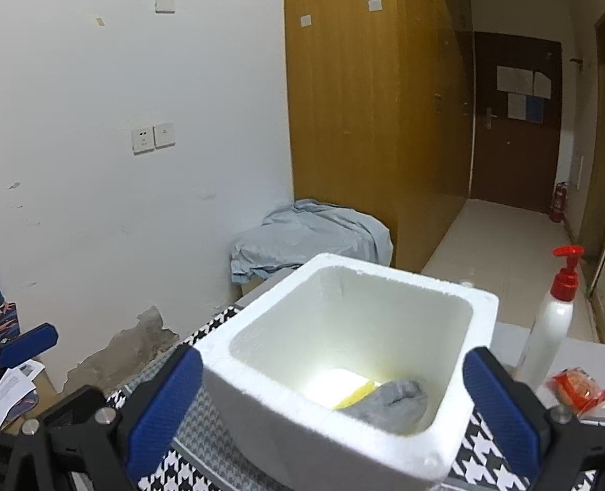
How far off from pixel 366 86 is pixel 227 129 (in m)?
0.620

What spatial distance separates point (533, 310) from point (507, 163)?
219.5 centimetres

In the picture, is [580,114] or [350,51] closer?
[350,51]

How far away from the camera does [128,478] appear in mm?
45

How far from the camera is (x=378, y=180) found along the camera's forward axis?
1.371 m

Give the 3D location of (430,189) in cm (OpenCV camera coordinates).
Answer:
(78.4, -35.6, 181.1)

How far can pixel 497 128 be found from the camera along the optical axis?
2.840 meters

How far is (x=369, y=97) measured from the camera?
123.2 centimetres

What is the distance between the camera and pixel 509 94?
2597 millimetres

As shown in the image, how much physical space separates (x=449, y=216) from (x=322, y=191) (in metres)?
1.458

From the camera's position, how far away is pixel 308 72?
1.351 metres

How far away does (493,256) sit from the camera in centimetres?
207.7

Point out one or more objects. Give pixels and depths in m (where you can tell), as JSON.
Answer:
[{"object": "orange packet", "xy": [577, 388], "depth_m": 0.239}, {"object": "white foam box", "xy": [357, 421]}, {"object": "grey sock", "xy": [391, 403], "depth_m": 0.273}]

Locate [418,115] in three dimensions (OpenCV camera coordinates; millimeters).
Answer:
(563, -653, 1393)

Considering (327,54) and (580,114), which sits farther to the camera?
(580,114)

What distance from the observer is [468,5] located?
222.7cm

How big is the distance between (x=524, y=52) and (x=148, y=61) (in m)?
3.534

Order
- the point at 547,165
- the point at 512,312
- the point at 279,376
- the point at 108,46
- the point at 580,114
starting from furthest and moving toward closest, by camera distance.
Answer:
1. the point at 547,165
2. the point at 580,114
3. the point at 512,312
4. the point at 108,46
5. the point at 279,376
